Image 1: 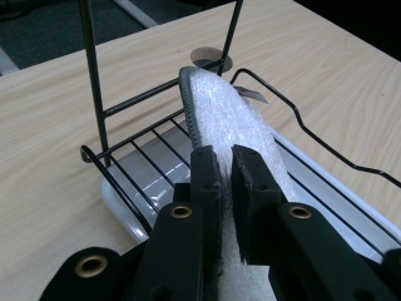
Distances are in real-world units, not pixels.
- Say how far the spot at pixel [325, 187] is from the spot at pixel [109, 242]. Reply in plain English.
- The segment joining the spot at pixel [325, 187] and the spot at pixel [109, 242] has a length of 16.9 centimetres.
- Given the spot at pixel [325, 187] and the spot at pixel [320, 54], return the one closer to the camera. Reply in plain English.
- Between the spot at pixel [325, 187] and the spot at pixel [320, 54], the one that comes first in depth is the spot at pixel [325, 187].
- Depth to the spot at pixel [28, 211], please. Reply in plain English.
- In camera coordinates, the spot at pixel [28, 211] has a depth of 17.6 centimetres.
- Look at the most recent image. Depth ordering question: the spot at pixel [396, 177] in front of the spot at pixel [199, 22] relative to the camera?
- Yep.
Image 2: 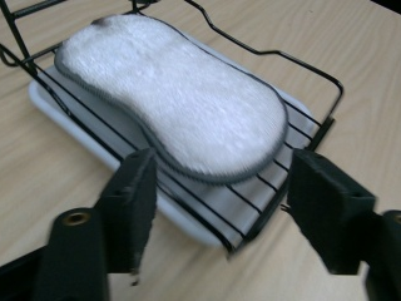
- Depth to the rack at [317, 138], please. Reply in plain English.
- The distance from the camera to the rack at [317, 138] is 19.2 centimetres.
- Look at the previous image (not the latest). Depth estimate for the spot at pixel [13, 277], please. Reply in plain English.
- From the lens, the spot at pixel [13, 277] is about 15.2 centimetres away.
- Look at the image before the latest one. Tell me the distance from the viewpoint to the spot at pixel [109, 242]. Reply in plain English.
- The camera sees the spot at pixel [109, 242] at a depth of 17.3 centimetres.
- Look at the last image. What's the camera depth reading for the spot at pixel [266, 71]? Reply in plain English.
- The spot at pixel [266, 71] appears at a camera distance of 27.6 centimetres.
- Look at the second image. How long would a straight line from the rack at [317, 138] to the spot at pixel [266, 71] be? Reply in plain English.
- The direct distance between the rack at [317, 138] and the spot at pixel [266, 71] works out to 11.1 centimetres.
